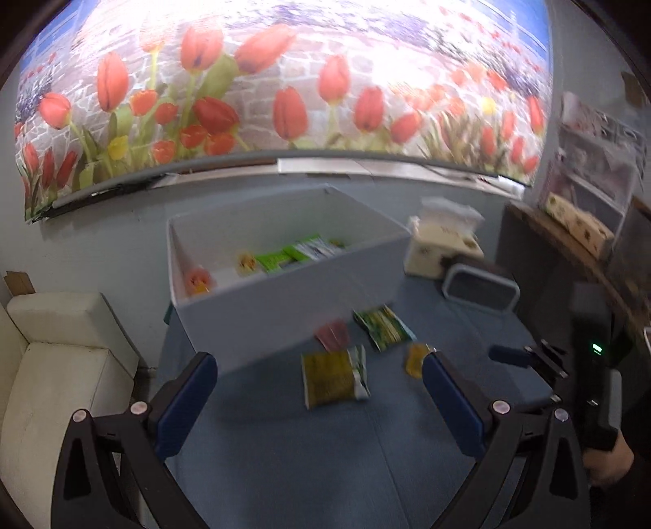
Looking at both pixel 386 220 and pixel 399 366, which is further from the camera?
pixel 386 220

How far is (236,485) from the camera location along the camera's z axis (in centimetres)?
16.5

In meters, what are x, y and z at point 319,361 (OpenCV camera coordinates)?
(-0.002, 0.093, 0.278)

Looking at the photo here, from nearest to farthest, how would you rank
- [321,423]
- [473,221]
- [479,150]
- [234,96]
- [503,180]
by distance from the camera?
[321,423]
[234,96]
[473,221]
[479,150]
[503,180]

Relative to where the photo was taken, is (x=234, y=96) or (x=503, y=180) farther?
(x=503, y=180)

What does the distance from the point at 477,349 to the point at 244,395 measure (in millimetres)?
318

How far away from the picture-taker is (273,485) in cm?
17.1

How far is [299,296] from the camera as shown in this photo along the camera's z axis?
0.835 ft

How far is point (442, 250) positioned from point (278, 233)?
28.5 cm

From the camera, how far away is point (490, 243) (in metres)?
0.675

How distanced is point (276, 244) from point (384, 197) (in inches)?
10.63

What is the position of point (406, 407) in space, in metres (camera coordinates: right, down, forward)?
(0.095, 0.140, 0.242)

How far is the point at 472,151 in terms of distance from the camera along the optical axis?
17.73 inches

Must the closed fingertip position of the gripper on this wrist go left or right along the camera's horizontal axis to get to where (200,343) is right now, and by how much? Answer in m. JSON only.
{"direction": "left", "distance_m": 0.117}

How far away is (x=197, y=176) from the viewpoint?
0.448 meters

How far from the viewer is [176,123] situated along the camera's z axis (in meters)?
0.316

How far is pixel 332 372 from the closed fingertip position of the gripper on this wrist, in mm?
149

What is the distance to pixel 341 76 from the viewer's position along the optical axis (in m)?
0.327

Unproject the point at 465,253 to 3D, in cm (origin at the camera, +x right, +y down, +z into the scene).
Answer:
(24.6, -4.7, 37.6)

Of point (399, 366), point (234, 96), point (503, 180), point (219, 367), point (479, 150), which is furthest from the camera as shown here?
point (503, 180)

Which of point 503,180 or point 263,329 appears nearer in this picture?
point 263,329

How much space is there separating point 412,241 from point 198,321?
1.126 ft

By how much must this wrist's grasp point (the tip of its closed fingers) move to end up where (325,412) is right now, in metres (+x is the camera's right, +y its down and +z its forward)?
(0.004, 0.102, 0.106)

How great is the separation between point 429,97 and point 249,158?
37.4cm

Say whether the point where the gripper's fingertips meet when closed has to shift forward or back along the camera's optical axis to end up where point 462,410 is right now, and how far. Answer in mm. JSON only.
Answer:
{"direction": "back", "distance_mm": 61}

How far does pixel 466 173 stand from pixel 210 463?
0.841 meters

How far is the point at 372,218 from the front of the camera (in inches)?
14.25
